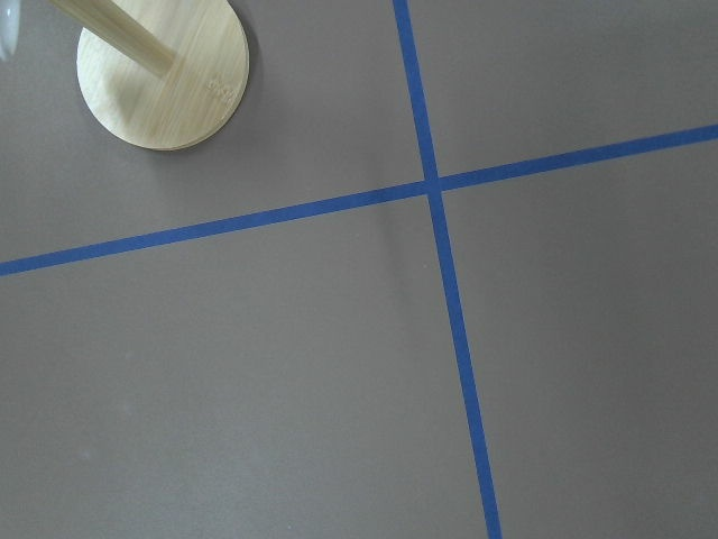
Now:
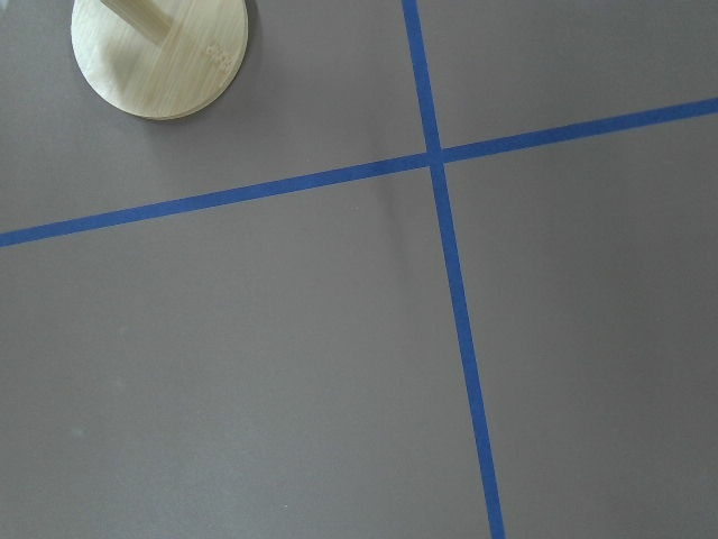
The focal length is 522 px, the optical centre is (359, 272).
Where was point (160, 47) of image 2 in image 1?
[164, 81]
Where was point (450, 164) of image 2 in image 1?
[448, 192]
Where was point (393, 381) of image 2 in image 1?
[393, 404]
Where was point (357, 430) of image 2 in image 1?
[359, 452]
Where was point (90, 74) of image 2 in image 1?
[96, 107]
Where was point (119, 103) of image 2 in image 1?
[124, 135]
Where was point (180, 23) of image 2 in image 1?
[182, 57]
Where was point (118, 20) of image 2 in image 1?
[121, 55]
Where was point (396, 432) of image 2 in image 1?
[397, 454]
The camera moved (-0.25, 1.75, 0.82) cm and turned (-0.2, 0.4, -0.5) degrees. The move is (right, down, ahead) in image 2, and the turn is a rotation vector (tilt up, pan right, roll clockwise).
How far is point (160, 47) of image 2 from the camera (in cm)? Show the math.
Match in image 1: (164, 81)
Lens distortion: small
Without the rotation = (164, 81) rotated by (0.2, -0.4, 0.5) degrees = (161, 77)
Shift in y = 77 - 47 = 30 px
Pixels from centre = 77 - 272 = -195 px
Depth = (focal length * move down - pixels from centre * move ahead) / shift = (522 * 1.75 - (-195) * 0.82) / 30 = (913.5 - (-159.9)) / 30 = 1073.4 / 30 = 35.8 cm
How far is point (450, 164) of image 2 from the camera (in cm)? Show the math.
Match in image 1: (448, 192)
Lens distortion: small
Without the rotation = (448, 192) rotated by (0.2, -0.4, 0.5) degrees = (445, 191)
Shift in y = 191 - 164 = 27 px
Pixels from centre = 191 - 272 = -81 px
Depth = (focal length * move down - pixels from centre * move ahead) / shift = (522 * 1.75 - (-81) * 0.82) / 27 = (913.5 - (-66.42)) / 27 = 979.92 / 27 = 36.3 cm
